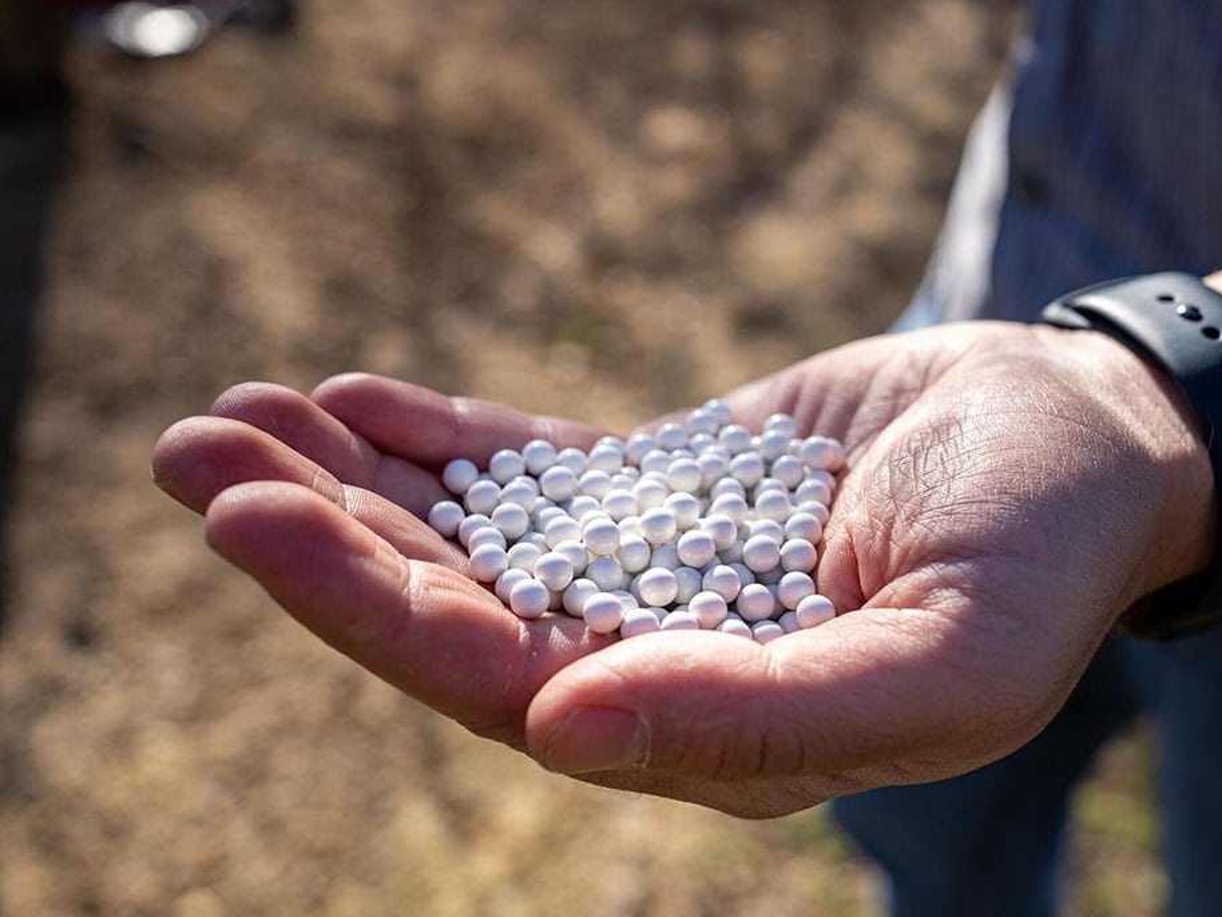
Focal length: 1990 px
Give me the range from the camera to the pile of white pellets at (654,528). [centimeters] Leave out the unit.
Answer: 35.8
